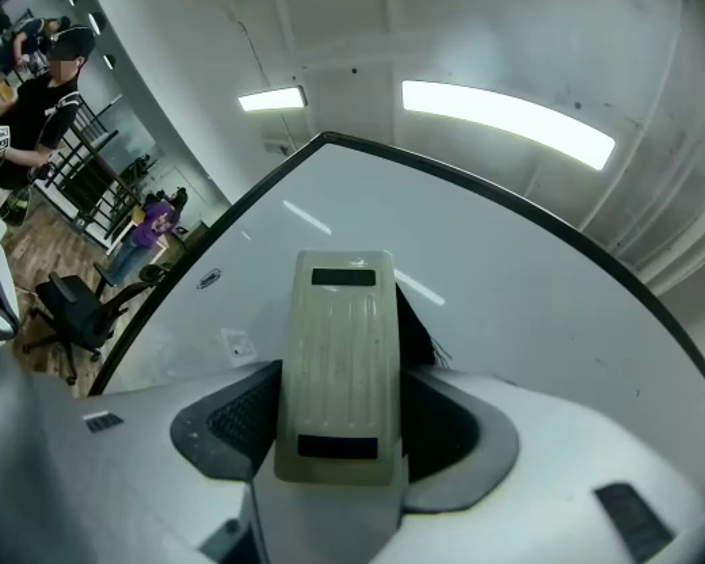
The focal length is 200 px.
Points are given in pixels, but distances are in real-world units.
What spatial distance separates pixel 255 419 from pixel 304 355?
0.035 m

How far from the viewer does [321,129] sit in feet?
8.665

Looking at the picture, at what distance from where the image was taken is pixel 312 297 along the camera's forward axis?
0.101 m

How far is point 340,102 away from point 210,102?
2.427 m

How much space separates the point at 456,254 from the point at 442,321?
53mm

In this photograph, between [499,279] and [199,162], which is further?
[199,162]

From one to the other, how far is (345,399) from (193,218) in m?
5.740

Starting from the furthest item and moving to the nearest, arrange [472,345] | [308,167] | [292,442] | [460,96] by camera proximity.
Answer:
[460,96] → [308,167] → [472,345] → [292,442]

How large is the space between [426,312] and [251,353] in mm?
123

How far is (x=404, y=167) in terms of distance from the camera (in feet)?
0.612

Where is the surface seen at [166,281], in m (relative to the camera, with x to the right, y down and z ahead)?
(-0.186, 0.003, 0.160)

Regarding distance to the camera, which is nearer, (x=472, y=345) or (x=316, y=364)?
(x=316, y=364)

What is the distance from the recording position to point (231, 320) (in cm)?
14.3

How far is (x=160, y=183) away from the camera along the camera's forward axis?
3099 mm

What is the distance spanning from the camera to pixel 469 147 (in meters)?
1.608

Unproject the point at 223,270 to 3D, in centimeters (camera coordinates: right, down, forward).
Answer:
(-11.5, -0.9, 16.2)

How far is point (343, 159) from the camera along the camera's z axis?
20.3 cm

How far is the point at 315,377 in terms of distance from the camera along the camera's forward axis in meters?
0.089

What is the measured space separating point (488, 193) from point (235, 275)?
0.240m

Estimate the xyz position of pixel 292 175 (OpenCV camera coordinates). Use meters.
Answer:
(-0.066, -0.117, 0.202)

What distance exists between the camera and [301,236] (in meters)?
0.167

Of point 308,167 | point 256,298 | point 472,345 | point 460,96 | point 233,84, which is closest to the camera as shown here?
point 472,345

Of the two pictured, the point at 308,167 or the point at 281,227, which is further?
the point at 308,167
